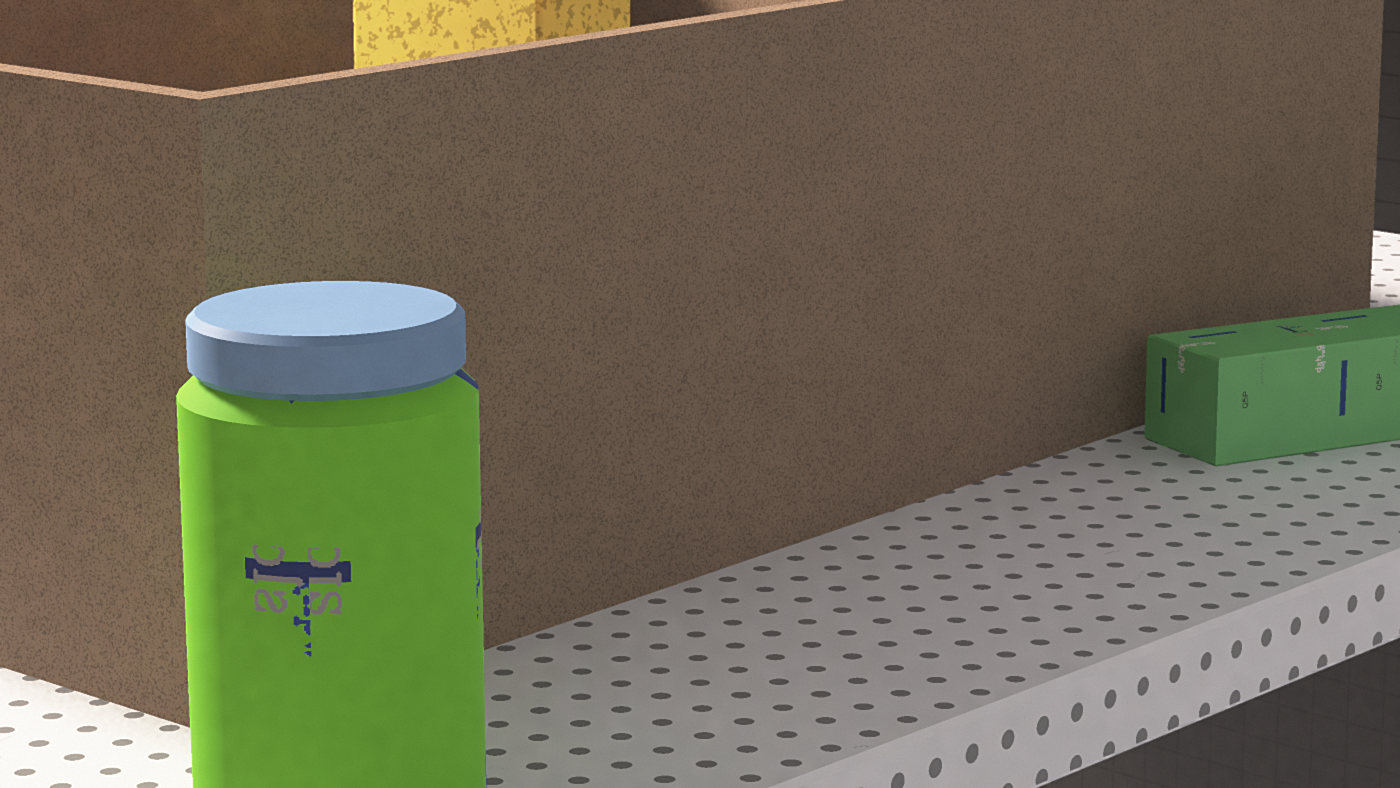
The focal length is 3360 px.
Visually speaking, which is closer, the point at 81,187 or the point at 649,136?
the point at 81,187

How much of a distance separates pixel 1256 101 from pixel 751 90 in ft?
0.96

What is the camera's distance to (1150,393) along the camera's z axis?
1.18 m

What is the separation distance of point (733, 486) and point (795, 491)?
0.103 ft

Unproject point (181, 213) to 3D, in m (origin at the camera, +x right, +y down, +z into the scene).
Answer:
(-0.133, -0.046, 0.859)

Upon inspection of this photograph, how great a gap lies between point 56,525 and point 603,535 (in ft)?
0.54

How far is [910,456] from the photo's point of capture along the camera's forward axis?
1104 millimetres

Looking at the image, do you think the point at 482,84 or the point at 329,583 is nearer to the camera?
the point at 329,583

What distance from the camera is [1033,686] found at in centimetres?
92.6

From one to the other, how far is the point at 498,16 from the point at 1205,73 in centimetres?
27.3

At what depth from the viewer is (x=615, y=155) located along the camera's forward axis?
0.97 metres

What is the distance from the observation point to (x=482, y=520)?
0.95m

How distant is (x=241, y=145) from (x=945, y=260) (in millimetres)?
314

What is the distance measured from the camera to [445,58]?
917mm

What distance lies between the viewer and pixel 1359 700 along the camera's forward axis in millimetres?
1620

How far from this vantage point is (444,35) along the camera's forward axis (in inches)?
51.27

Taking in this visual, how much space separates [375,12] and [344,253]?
0.44 m

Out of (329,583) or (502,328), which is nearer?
(329,583)

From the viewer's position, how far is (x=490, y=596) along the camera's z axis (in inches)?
37.71

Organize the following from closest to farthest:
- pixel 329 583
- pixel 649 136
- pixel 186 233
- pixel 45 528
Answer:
pixel 329 583, pixel 186 233, pixel 45 528, pixel 649 136

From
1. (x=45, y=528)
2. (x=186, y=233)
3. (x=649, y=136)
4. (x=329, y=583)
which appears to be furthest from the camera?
(x=649, y=136)

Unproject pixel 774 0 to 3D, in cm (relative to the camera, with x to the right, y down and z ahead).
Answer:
(3.3, -17.4, 148.3)

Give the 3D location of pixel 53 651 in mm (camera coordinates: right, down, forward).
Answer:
(-179, 71, 928)
